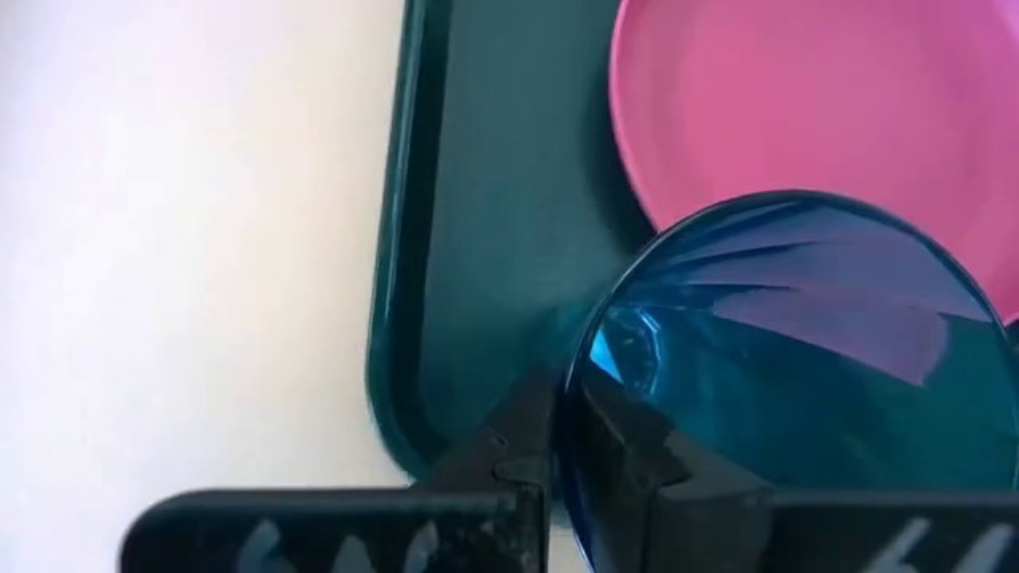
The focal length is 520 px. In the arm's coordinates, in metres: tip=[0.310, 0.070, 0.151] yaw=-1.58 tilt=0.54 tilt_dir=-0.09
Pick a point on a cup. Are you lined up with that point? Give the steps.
Cup: pixel (628, 462)
Where the gripper would land: (521, 389)
Gap right in the image ≈ 0.003 m
Gap up in the image ≈ -0.011 m
Image right, in the arm's axes = (cos(yaw), sin(yaw)) = (cos(-1.58), sin(-1.58)) = (-0.009, -1.000)
Image up, in the arm's axes = (-sin(yaw), cos(yaw)) = (1.000, -0.009)
Move = gap right * image right + gap up * image up = 0.003 * (-0.009, -1.000) + (-0.011) * (1.000, -0.009) = (-0.011, -0.003) m
New position = tip + move = (0.310, 0.070) + (-0.011, -0.003) = (0.299, 0.067) m
Distance to move = sqrt((-0.011)^2 + (-0.003)^2) = 0.011 m
Lined up (within 0.02 m)? 0.011 < 0.02, so yes
